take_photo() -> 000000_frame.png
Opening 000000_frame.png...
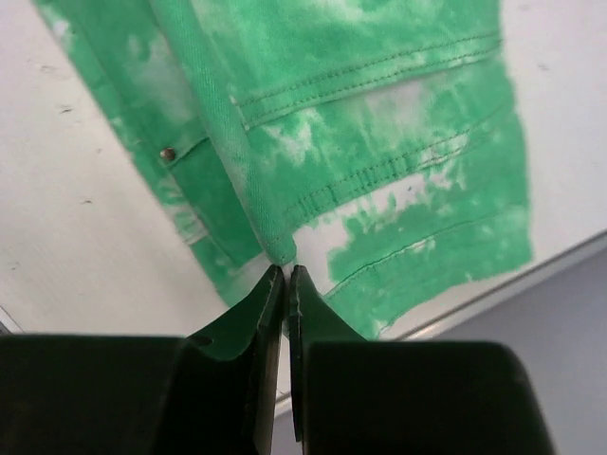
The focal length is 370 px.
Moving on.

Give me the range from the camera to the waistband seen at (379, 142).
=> 216 mm
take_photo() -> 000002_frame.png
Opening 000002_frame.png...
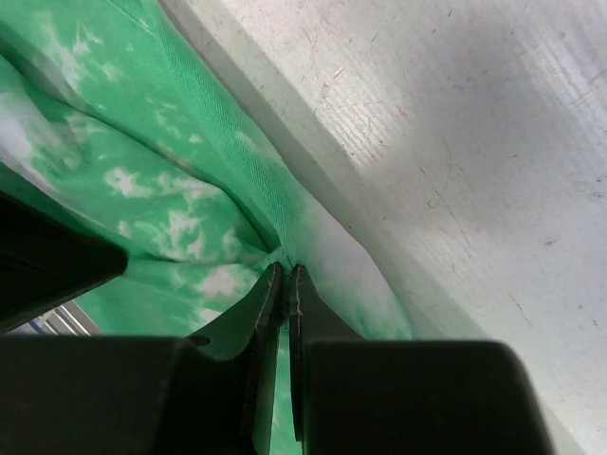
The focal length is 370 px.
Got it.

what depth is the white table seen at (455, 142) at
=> 142 mm
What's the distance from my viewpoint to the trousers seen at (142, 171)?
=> 188 mm
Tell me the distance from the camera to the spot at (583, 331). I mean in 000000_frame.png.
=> 273 mm
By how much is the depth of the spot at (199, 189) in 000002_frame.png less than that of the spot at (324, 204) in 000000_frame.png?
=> 33 mm
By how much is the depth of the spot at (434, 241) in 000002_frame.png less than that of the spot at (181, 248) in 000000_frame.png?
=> 65 mm
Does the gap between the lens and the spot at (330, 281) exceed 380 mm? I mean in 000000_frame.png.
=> no
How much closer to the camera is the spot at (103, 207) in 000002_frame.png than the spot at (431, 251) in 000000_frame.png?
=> 44 mm
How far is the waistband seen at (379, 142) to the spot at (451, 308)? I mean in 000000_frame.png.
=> 132 mm
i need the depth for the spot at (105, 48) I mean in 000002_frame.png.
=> 175 mm
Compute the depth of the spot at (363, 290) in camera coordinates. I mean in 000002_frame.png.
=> 171 mm
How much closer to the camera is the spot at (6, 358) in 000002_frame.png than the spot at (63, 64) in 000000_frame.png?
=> 158 mm
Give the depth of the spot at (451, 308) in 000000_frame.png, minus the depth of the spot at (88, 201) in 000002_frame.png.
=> 66 mm
